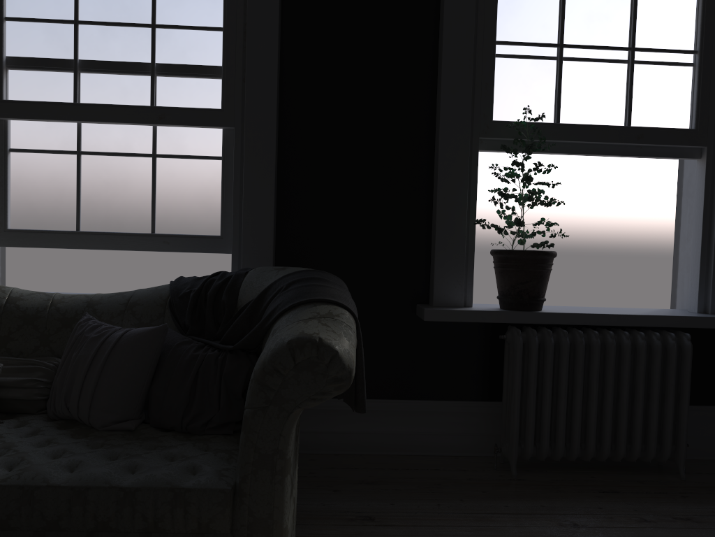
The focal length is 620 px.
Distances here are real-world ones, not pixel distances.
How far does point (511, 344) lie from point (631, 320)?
0.70 m

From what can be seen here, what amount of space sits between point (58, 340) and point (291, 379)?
152 cm

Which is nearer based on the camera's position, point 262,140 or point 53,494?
point 53,494

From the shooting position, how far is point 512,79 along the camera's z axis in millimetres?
3611

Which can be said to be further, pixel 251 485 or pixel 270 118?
pixel 270 118

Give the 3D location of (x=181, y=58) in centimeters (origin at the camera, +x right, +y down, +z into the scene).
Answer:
(-100, -126, 351)

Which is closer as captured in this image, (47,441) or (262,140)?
(47,441)

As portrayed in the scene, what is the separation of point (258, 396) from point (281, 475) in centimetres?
27

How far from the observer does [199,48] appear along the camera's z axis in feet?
11.5

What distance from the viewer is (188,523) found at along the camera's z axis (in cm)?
205

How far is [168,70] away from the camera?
11.5 ft

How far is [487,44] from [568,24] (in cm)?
50

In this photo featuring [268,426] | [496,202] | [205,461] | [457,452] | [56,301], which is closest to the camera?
[268,426]

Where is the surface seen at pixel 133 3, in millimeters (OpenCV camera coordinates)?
(-1261, -1559, 3488)

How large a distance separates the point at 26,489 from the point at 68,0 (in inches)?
107

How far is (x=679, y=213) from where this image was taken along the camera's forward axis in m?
4.08

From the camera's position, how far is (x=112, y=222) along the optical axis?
11.8ft

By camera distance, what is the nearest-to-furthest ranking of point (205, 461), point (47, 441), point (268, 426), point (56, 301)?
point (268, 426)
point (205, 461)
point (47, 441)
point (56, 301)

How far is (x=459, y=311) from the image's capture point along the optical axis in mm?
3452

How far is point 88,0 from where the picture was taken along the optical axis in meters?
3.47

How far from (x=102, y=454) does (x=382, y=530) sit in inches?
48.5

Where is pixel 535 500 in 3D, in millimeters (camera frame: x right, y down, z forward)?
(898, 1103, 3117)

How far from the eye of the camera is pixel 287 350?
203 cm
